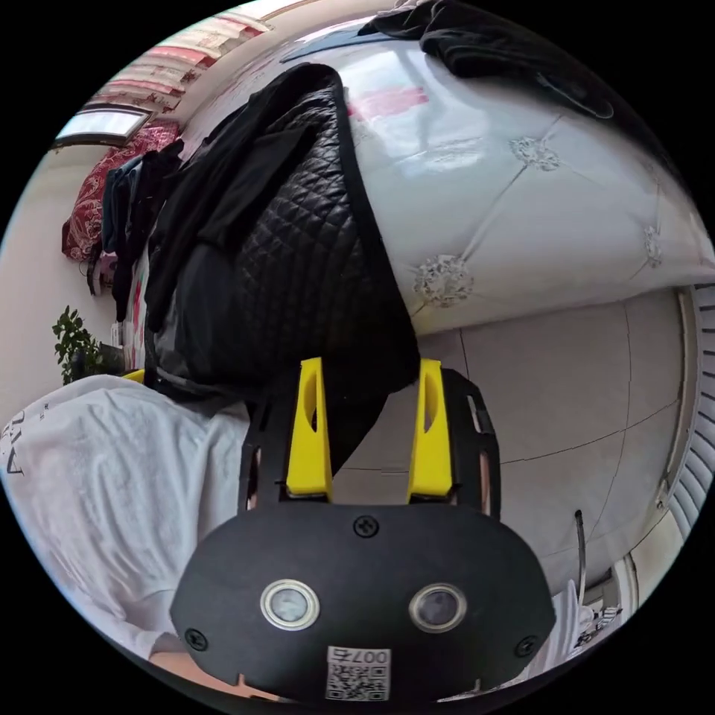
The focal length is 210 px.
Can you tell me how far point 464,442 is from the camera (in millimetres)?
70

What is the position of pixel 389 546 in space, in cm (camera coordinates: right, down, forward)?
(0.9, 4.4, 4.0)

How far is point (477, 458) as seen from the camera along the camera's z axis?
65 mm

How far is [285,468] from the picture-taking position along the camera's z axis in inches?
2.62

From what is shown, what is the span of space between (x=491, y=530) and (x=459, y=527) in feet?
0.033

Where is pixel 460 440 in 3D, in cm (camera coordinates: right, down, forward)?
(4.0, 2.9, 7.1)

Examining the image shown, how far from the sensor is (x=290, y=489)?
61mm

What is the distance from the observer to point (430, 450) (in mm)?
69

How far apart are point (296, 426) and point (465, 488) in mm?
67

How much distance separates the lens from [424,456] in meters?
0.068

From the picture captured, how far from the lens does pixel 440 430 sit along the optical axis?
2.97 inches

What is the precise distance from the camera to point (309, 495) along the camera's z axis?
0.060 metres

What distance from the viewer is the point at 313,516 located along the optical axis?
4.7cm

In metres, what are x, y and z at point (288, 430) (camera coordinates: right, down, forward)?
(-0.026, 0.026, 0.079)
